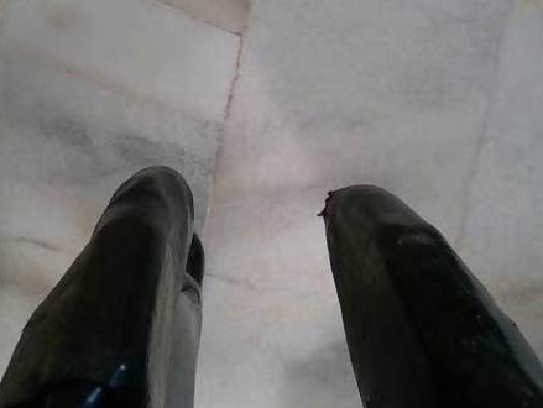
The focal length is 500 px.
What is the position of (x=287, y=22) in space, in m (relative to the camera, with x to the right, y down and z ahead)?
(0.020, -0.232, 0.630)

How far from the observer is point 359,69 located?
2.120 ft

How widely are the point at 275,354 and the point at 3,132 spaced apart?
1.490ft

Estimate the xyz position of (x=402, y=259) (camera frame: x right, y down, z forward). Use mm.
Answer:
(18, 7, 70)

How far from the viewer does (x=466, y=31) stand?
65.7 centimetres

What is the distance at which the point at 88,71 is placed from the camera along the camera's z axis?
1.992 ft

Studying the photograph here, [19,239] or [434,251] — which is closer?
[434,251]

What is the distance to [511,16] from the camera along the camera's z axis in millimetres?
661

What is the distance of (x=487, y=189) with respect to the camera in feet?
2.24

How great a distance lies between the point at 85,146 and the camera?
0.62 m

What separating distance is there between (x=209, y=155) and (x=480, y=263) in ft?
1.26

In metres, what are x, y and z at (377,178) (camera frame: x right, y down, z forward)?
(0.136, -0.033, 0.663)

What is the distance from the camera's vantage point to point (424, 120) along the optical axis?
0.66m

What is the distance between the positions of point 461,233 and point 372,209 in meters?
0.65

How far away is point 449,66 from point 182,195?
0.64 m

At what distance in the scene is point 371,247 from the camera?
7.6cm

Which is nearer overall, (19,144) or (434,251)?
(434,251)

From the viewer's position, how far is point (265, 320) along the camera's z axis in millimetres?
663

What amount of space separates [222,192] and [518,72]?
417mm

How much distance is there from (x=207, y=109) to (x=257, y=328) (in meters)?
0.29

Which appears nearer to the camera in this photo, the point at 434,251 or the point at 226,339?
the point at 434,251
